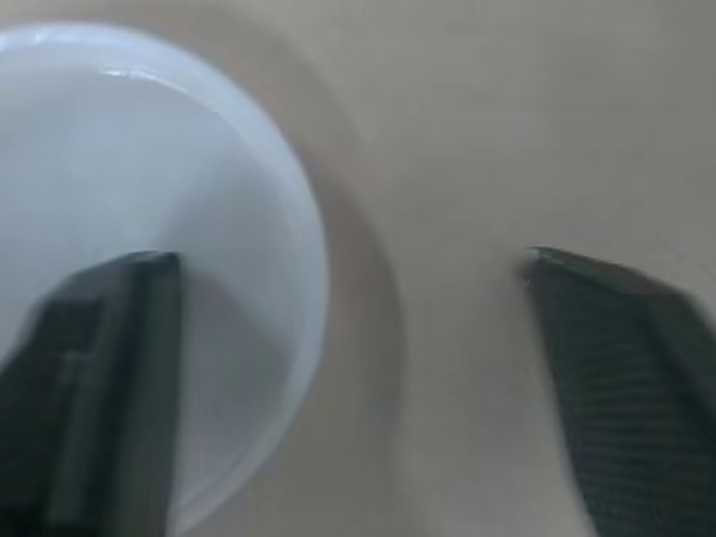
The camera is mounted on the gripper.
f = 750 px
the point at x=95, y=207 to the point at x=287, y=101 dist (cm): 3.0
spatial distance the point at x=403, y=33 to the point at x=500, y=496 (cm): 5.9
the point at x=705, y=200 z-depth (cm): 9.9
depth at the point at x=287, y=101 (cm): 9.4
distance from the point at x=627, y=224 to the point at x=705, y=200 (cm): 1.1
